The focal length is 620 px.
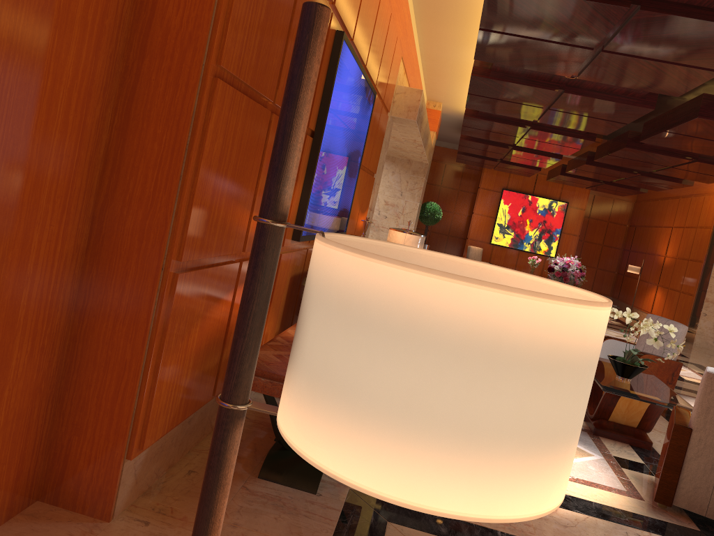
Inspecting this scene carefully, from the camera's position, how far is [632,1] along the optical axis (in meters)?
4.49

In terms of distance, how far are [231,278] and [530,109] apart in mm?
6632

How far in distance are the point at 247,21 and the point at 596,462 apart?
387 centimetres

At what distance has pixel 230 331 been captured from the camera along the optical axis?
3.36 meters

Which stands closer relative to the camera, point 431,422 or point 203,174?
point 431,422

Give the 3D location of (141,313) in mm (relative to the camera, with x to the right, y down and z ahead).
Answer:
(-853, 279, 2450)

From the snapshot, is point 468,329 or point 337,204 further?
point 337,204

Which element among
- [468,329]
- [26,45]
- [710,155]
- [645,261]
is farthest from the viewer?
[645,261]

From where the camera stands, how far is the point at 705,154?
9.13 meters

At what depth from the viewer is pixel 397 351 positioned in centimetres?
50

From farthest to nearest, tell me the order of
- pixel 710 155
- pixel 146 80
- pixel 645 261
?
pixel 645 261
pixel 710 155
pixel 146 80

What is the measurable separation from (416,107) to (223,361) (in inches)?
229

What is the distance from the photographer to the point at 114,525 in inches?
97.8

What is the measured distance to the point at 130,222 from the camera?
8.02ft

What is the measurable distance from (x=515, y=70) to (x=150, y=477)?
6.05 m

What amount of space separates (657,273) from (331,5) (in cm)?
1551

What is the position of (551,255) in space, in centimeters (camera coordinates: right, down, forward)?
(588, 36, 1865)

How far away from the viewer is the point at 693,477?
3.81m

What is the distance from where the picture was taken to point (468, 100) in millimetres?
9019

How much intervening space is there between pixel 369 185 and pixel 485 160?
9.28m

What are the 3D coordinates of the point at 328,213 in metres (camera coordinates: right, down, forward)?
(-0.23, -0.24, 5.10)

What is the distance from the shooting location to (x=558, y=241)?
61.1ft

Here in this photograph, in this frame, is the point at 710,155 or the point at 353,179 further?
the point at 710,155
